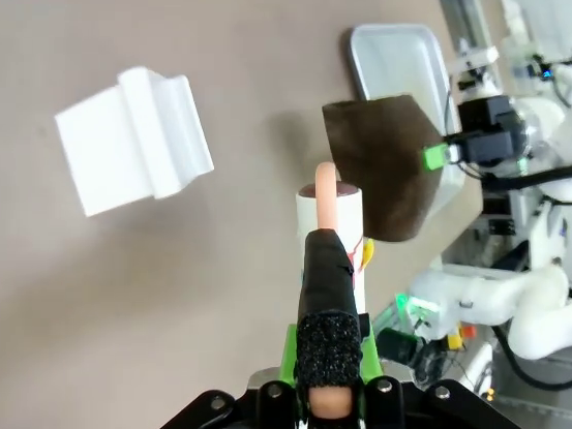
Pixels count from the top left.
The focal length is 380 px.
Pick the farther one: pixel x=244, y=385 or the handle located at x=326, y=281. The farther one is pixel x=244, y=385.
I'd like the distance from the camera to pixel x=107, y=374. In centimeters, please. Its depth is about 34.5 centimeters.
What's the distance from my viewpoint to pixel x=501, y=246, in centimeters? Depth: 258.1 centimeters.
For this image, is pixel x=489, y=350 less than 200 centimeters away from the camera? yes
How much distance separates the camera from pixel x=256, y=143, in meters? Its depth is about 0.464 meters.
